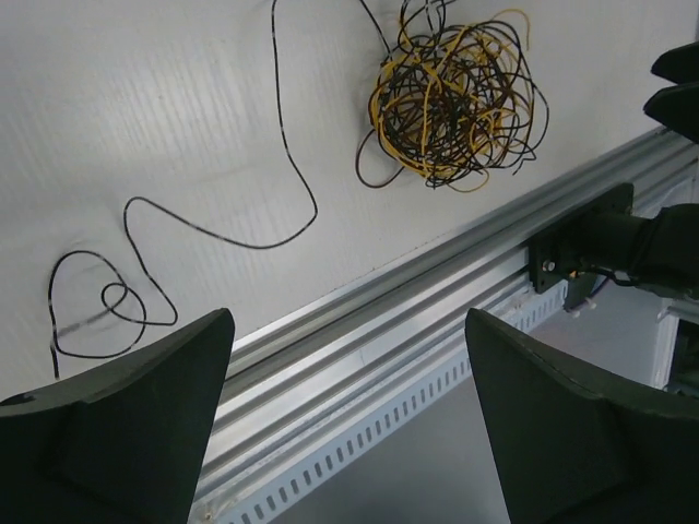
(1) Which has the larger depth value, pixel column 623, row 418 or pixel column 581, row 18?
Solution: I'd go with pixel column 581, row 18.
(2) I want to know how far pixel column 453, row 280 is from the camera.
Solution: Around 39.7 cm.
(3) How far back is pixel column 608, row 150 relative to pixel column 367, row 287, as seen by the camera?
Solution: Pixel column 608, row 150 is 12.7 cm farther back.
(4) Is the distance from the camera to pixel column 521, row 283 greater than the distance to pixel column 117, row 341? Answer yes or no.
Solution: yes
(5) Based on this photo, what's the distance between pixel column 608, row 150 and pixel column 623, row 418?
Solution: I get 52.4 cm.
